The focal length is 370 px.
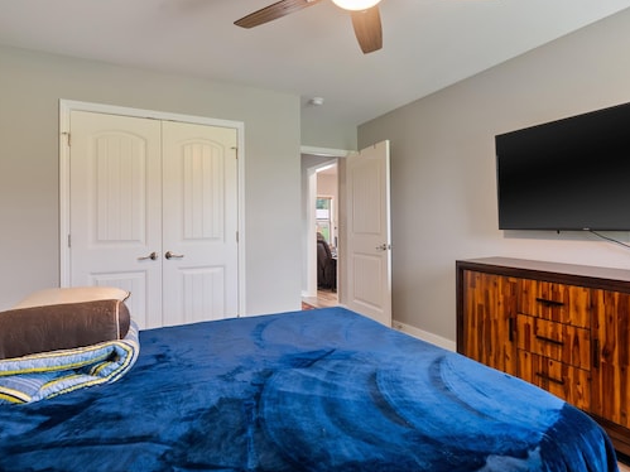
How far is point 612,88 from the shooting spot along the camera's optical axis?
2202mm

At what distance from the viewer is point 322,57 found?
111 inches

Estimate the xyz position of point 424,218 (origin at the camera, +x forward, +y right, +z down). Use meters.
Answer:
(3.72, 1.12, -0.18)

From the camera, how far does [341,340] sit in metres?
1.55

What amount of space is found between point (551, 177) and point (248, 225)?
2506 millimetres

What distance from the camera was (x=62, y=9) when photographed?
2.26 metres

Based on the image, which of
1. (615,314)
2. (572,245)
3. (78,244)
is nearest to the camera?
(615,314)

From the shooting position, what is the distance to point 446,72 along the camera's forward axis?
10.0ft

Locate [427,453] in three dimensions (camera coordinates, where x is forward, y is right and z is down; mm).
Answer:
(797, 242, 464)

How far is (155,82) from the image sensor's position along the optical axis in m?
3.18

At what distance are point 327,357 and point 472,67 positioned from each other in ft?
8.91

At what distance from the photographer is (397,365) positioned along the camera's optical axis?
125cm

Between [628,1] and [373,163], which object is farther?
[373,163]

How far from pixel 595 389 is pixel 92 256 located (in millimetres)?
3440

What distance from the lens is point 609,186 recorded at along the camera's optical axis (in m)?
2.11

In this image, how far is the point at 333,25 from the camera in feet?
7.77

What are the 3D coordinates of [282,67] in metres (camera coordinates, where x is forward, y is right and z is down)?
(3.03, -0.26, -1.38)

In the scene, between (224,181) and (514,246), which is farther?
(224,181)

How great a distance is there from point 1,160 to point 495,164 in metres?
3.69

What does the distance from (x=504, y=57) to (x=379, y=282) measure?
2.36 metres

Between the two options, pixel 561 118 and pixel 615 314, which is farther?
pixel 561 118

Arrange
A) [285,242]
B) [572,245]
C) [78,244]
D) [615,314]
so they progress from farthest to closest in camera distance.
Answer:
[285,242] → [78,244] → [572,245] → [615,314]

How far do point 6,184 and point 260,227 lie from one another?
1892mm
